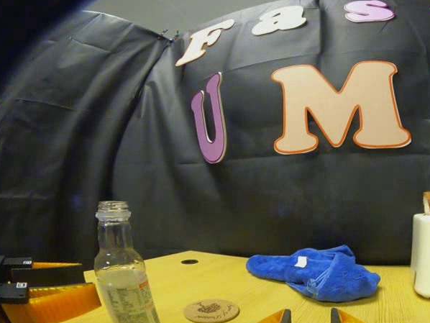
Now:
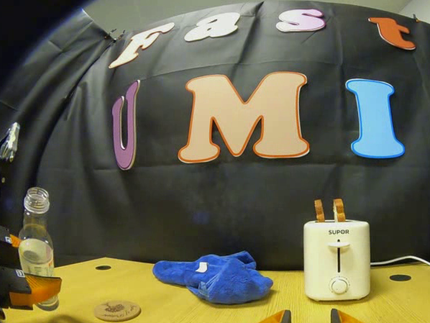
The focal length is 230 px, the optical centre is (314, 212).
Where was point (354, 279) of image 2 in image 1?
out of view
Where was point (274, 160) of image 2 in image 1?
[375, 151]
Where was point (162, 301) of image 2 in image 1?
[261, 299]
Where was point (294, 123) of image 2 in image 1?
[392, 112]
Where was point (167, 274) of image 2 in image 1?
[264, 269]
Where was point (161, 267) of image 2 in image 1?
[255, 261]
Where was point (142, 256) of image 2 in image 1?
[235, 250]
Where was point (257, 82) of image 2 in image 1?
[346, 71]
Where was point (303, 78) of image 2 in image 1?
[392, 66]
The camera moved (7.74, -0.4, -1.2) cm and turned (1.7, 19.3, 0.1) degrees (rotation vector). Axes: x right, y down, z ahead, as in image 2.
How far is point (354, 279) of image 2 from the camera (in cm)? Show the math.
Same point in image 1: out of view, so can't triangulate
Depth by eye ~ 42.2 cm
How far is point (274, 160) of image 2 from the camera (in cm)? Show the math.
Same point in image 1: (375, 151)
Lens distortion: too large to triangulate
Depth by eye ~ 63.4 cm
